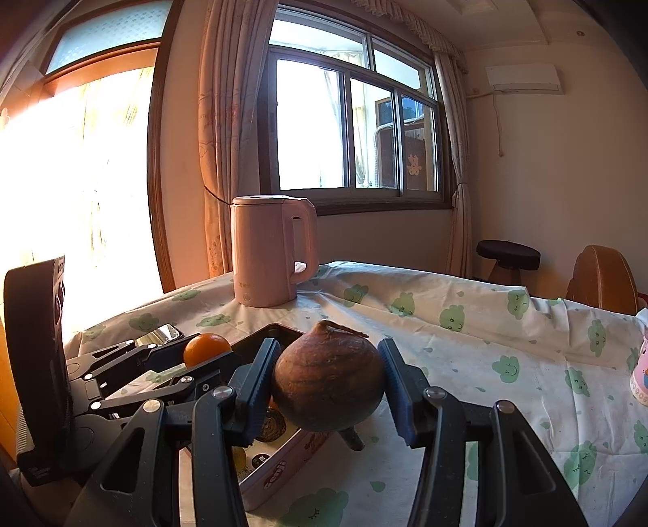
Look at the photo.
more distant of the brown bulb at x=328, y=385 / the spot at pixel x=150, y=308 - The spot at pixel x=150, y=308.
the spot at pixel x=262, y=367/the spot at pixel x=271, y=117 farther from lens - The spot at pixel x=271, y=117.
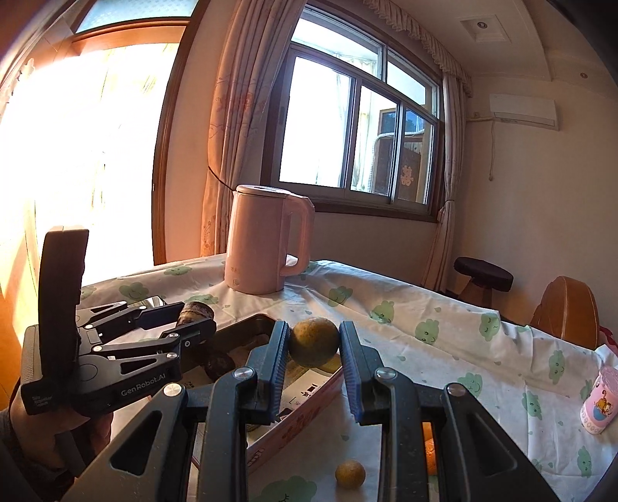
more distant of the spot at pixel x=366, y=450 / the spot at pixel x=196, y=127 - The spot at pixel x=196, y=127.
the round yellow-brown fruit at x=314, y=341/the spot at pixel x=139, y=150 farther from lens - The spot at pixel x=139, y=150.
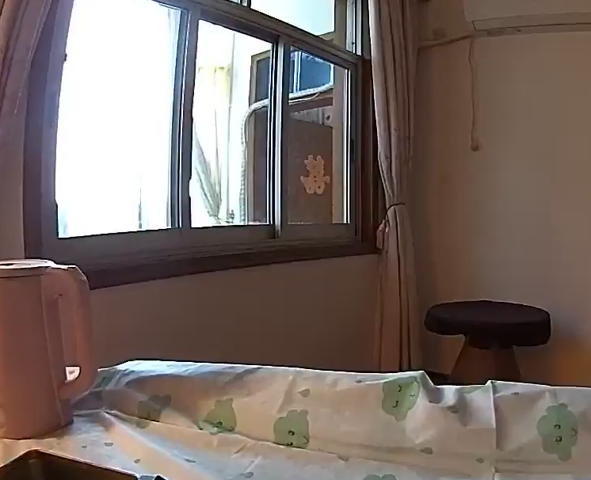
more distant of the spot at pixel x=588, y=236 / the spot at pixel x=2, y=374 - The spot at pixel x=588, y=236.
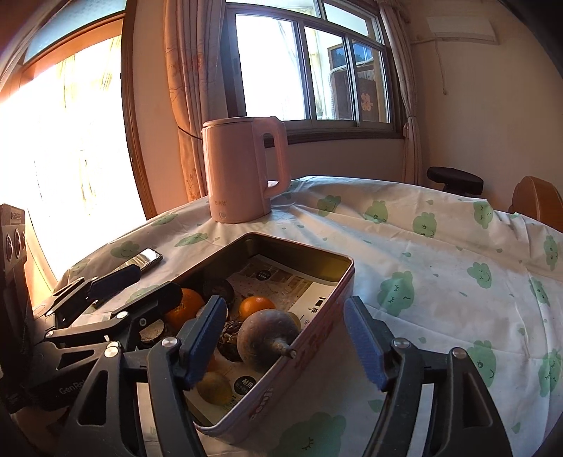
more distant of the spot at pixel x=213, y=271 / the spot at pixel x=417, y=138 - The spot at pixel x=417, y=138.
